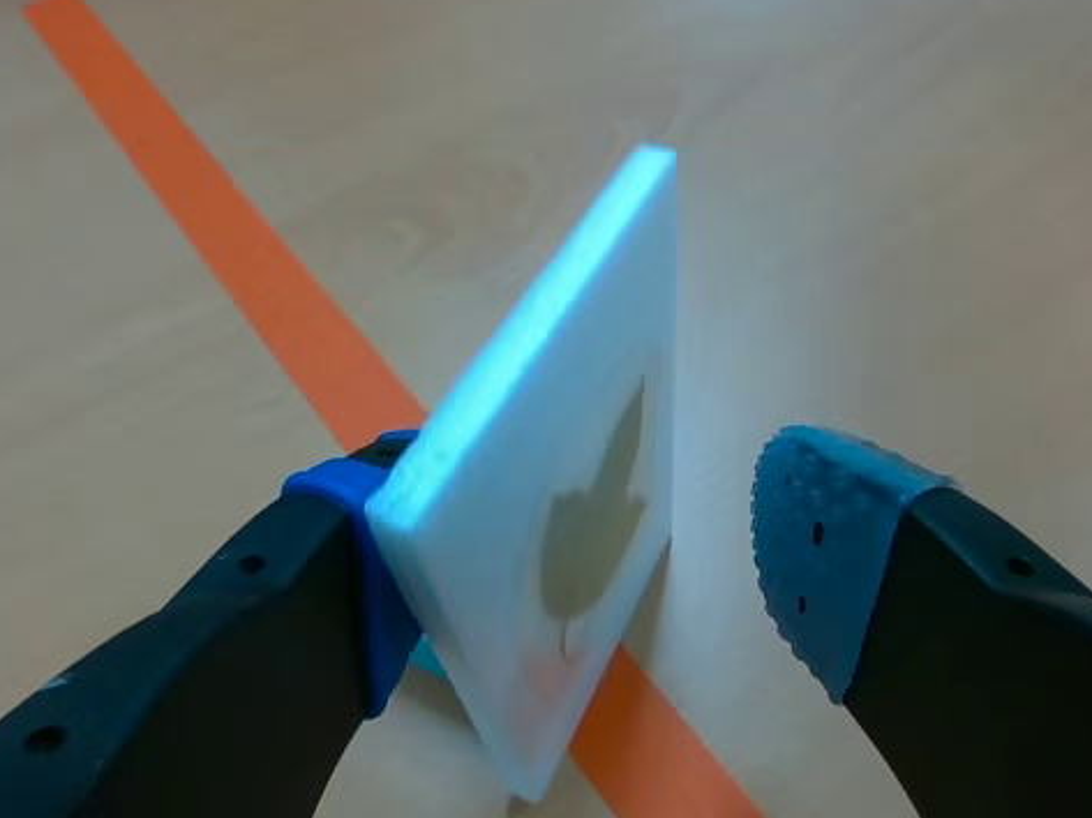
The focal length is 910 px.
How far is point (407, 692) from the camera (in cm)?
16.9
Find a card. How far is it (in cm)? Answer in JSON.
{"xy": [564, 458], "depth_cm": 12.2}
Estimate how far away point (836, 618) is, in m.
0.12
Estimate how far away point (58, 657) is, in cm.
17.8
